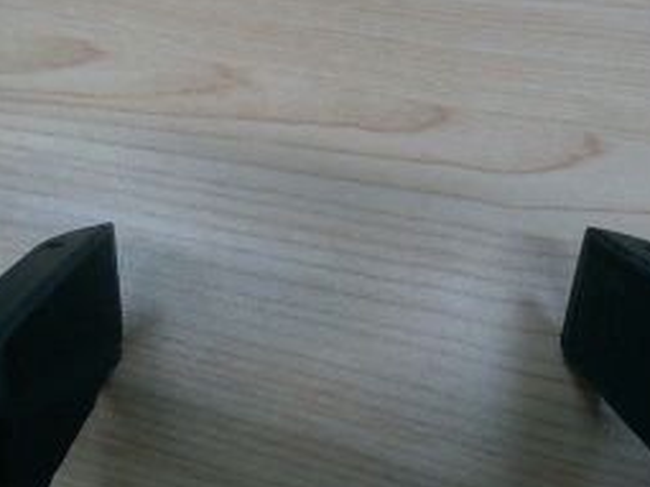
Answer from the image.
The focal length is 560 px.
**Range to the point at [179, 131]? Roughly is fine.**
5 inches

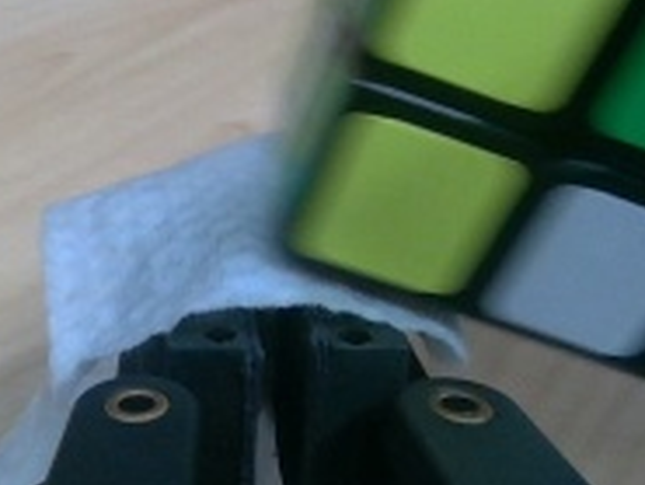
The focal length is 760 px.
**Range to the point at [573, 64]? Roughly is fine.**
2 inches

